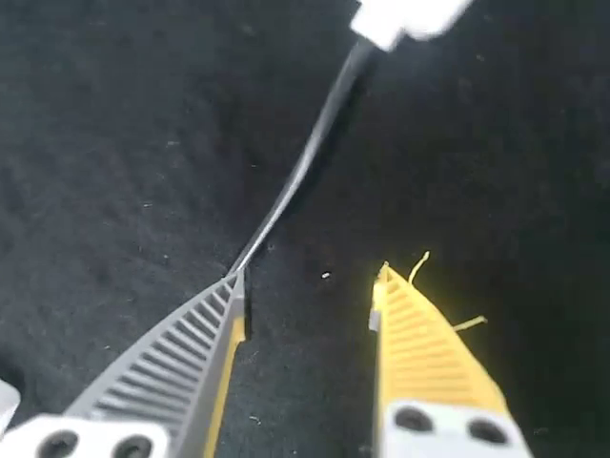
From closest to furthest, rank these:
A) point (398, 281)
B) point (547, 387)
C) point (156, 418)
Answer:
point (156, 418)
point (398, 281)
point (547, 387)

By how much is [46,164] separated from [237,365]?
91 millimetres

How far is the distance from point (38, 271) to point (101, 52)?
2.93 inches

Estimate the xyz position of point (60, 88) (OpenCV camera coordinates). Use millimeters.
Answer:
(-73, -42, 136)

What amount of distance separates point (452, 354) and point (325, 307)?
5.7cm

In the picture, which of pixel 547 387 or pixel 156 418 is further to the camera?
pixel 547 387

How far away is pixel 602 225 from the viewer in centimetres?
13.3

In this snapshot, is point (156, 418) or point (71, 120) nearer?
point (156, 418)

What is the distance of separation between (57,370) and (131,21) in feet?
0.391

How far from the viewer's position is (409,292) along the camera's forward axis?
115 mm

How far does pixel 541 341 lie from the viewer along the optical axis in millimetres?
140

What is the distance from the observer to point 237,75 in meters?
0.134

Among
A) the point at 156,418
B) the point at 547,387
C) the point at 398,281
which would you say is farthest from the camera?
the point at 547,387

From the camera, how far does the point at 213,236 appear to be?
0.141m

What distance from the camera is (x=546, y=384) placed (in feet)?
0.468

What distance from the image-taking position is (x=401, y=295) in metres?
0.114

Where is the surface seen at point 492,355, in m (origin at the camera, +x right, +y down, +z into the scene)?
(0.065, 0.043, 0.142)

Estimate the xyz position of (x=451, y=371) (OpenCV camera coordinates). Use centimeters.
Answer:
(3.1, 3.0, 8.7)

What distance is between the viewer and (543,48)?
126 mm

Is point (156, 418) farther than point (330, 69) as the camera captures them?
No

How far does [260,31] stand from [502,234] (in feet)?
0.318

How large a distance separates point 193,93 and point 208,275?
58mm

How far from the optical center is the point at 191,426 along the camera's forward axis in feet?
0.254
